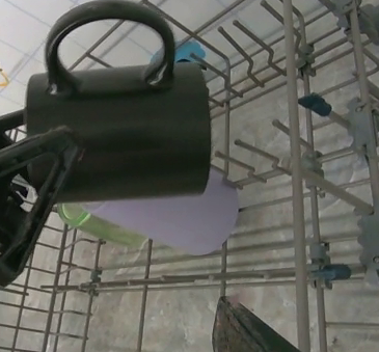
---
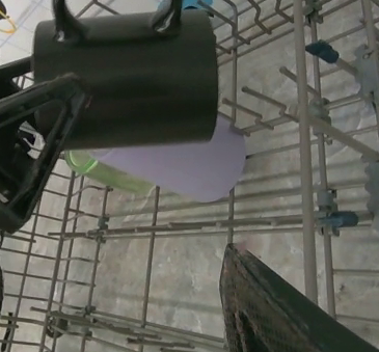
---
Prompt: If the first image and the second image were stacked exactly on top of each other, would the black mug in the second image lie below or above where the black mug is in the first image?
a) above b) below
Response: a

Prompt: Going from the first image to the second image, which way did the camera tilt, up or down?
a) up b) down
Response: b

